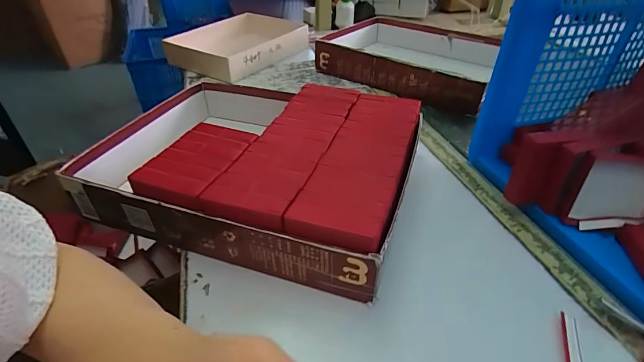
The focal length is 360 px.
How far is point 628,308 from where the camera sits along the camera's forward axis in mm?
357

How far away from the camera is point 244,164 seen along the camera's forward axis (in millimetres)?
410

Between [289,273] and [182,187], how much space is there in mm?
145

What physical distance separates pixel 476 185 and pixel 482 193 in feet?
0.057

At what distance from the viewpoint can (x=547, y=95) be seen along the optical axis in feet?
1.655

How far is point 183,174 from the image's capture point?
0.389 m

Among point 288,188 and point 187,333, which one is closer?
point 187,333

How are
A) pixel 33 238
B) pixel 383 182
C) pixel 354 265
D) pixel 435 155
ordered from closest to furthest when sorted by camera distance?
pixel 33 238
pixel 354 265
pixel 383 182
pixel 435 155

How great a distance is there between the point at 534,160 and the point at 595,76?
19.9 centimetres

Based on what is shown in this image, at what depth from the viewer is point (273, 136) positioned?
46.0cm

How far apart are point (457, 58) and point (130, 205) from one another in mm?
799

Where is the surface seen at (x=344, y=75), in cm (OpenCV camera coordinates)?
(5.2, -24.3, 83.1)

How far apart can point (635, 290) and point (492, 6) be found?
1.134 meters

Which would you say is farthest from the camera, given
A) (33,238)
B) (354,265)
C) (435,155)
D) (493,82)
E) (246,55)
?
(246,55)

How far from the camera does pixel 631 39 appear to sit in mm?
482

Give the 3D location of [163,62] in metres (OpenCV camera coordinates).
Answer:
(-0.737, -0.553, 1.680)

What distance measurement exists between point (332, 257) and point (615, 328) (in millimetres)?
279

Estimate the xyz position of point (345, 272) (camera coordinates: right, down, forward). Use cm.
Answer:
(2.3, 8.9, 35.3)

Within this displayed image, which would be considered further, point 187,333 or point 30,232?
point 30,232

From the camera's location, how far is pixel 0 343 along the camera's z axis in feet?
0.707

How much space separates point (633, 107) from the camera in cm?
42.7

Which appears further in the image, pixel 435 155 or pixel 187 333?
pixel 435 155

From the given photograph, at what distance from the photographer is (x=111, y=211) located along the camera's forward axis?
17.34 inches
